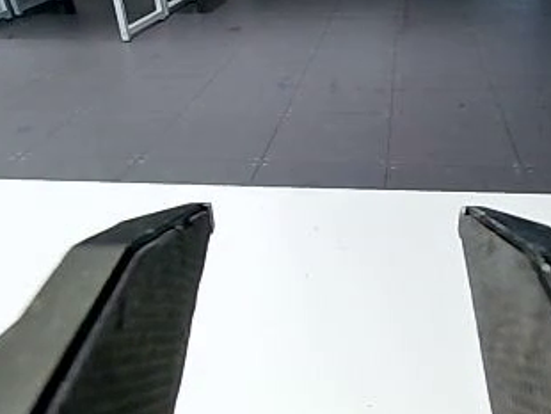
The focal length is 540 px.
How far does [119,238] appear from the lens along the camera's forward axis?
0.260 ft

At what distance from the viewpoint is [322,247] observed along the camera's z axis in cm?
39.0

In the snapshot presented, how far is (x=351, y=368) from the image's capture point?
297mm

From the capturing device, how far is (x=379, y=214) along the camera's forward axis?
417mm

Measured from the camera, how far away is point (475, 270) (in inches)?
3.58

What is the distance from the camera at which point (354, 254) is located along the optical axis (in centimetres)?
37.8

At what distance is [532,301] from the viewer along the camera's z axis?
0.07m

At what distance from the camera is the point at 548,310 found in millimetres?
61

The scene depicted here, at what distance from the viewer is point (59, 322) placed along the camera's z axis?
0.07 m
